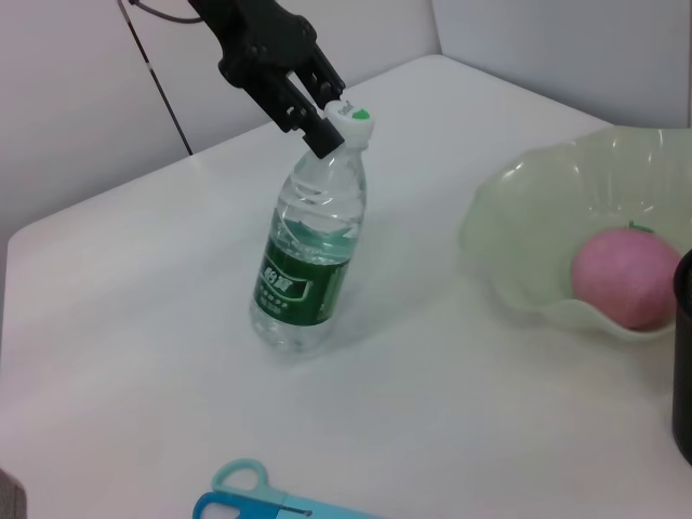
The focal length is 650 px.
Of the surface at 440,240 and the surface at 479,22, the shallower in depth is the surface at 440,240.
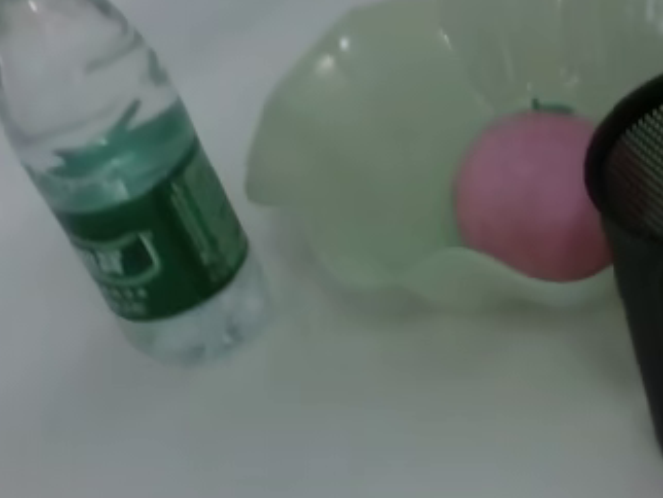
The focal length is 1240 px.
Of the bottle near 114,165 and the surface at 25,250, the shallower in depth is the bottle near 114,165.
